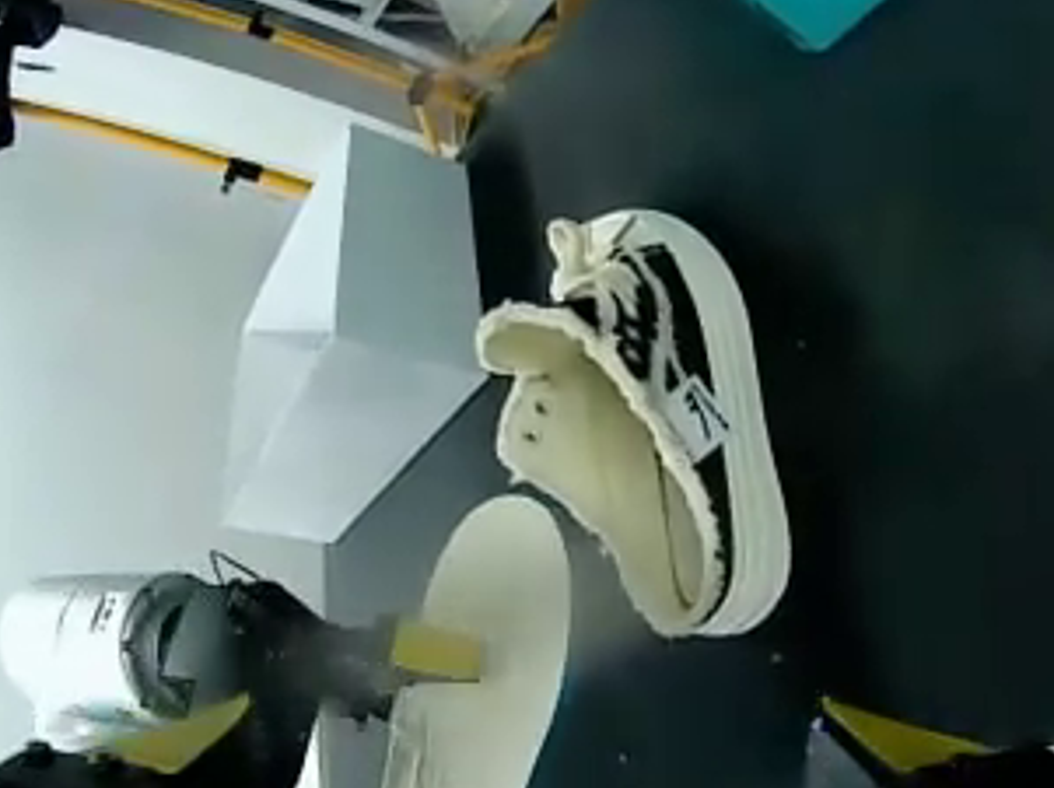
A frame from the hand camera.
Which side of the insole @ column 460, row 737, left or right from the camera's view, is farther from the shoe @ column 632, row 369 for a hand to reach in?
Left
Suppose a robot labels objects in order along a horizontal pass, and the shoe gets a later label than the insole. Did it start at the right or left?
Left
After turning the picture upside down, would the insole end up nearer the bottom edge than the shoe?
No
